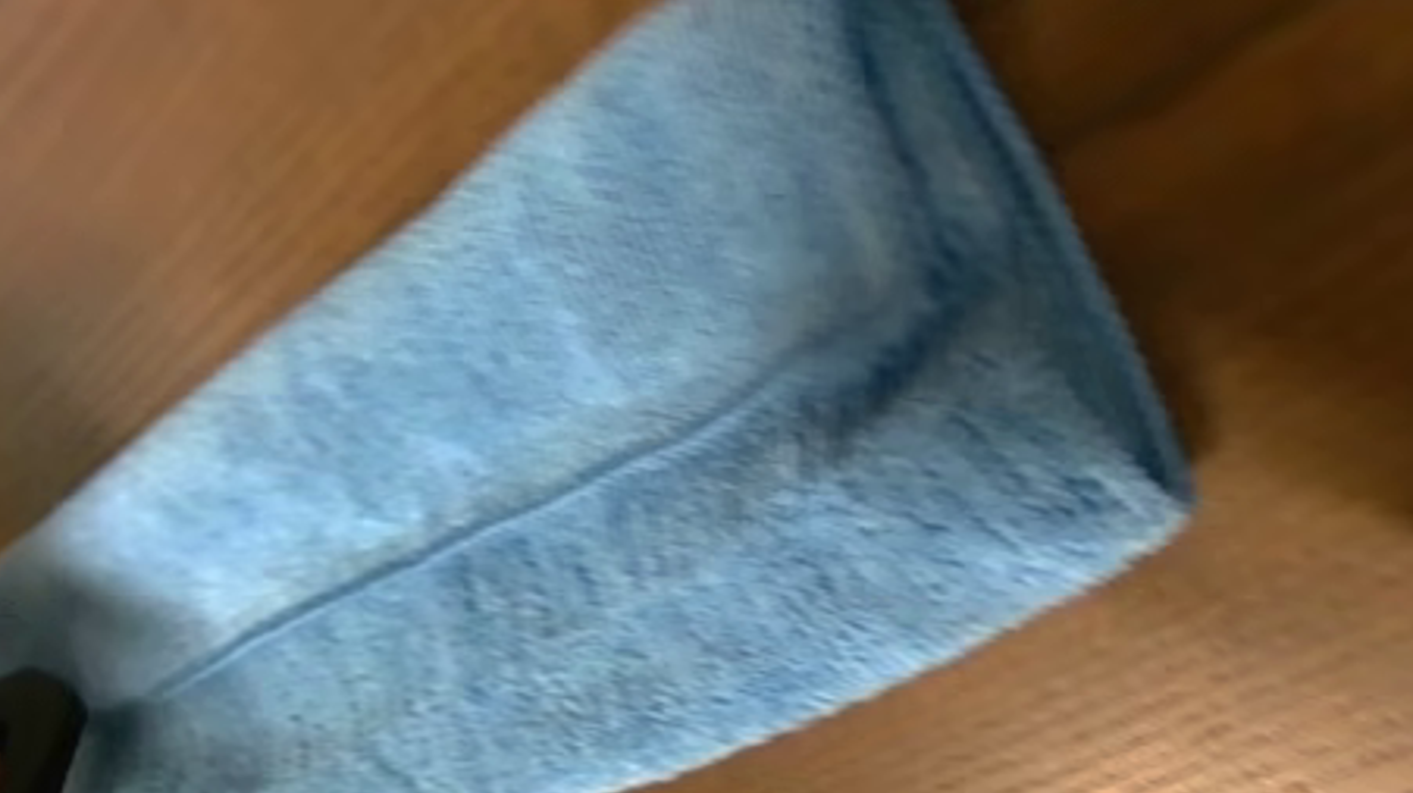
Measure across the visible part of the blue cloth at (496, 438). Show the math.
True size ≈ 10.6 cm
Endpoints: (395, 234), (665, 775)
Size in the image = √((665 − 395)² + (775 − 234)²) = 605 px
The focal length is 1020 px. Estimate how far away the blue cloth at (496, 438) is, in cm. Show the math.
Distance from the camera = focal length × true size ÷ size in the image = 1020 × 10.6 ÷ 605 = 17.9 cm
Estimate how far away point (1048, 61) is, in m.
0.147
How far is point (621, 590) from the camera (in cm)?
17.8
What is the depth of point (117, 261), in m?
0.255
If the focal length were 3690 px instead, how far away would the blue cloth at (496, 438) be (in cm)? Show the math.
Distance from the camera = focal length × true size ÷ size in the image = 3690 × 10.6 ÷ 605 = 64.7 cm
